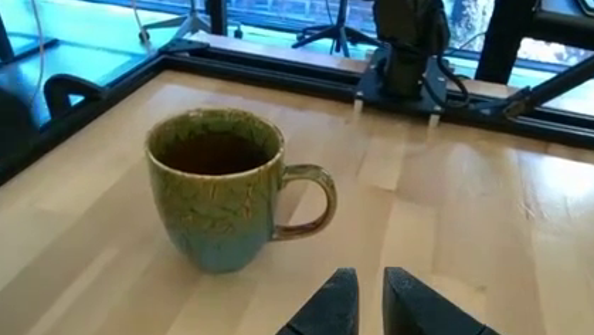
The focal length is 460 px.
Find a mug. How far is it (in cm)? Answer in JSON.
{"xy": [213, 195], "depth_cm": 31.2}
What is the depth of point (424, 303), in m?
0.085
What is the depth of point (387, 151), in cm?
56.9
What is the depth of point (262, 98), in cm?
65.5
